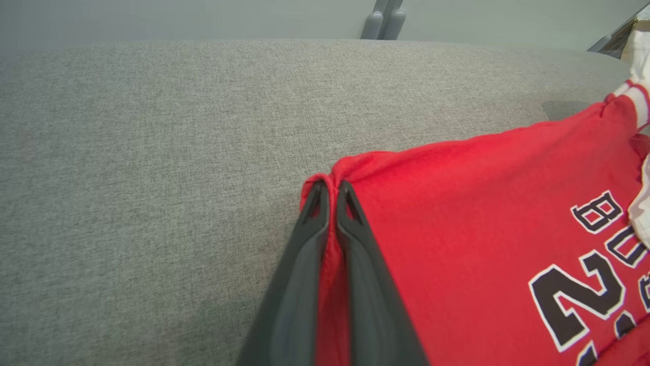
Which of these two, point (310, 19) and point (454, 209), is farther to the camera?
point (310, 19)

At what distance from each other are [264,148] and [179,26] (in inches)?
13.09

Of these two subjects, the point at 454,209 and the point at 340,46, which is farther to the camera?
the point at 340,46

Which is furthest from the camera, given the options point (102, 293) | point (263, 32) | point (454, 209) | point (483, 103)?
point (263, 32)

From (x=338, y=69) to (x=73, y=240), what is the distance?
205 mm

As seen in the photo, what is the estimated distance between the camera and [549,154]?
19.0 cm

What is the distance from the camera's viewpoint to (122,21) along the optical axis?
1.049 feet

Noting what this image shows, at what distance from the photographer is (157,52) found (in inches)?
7.28

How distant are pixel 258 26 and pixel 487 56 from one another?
0.34m

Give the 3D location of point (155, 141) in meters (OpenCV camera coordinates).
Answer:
(-0.101, -0.021, 0.149)

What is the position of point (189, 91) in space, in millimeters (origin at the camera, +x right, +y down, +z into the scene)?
(-93, -59, 171)

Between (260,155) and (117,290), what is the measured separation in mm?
97

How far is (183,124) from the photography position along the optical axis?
0.16 m

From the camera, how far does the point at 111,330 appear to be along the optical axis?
10.5 cm

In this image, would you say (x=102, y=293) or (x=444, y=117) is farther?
(x=444, y=117)

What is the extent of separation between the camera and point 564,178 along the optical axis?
0.18 metres

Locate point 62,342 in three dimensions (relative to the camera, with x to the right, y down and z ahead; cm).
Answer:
(-11.2, 7.1, 9.9)

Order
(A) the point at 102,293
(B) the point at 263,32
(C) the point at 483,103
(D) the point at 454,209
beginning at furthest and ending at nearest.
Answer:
(B) the point at 263,32 > (C) the point at 483,103 > (D) the point at 454,209 > (A) the point at 102,293

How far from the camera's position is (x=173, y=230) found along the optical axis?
0.420 feet

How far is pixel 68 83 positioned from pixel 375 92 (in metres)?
0.22

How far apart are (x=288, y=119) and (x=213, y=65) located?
2.92 inches

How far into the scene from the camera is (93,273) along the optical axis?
0.11 m

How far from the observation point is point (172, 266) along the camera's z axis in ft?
0.40
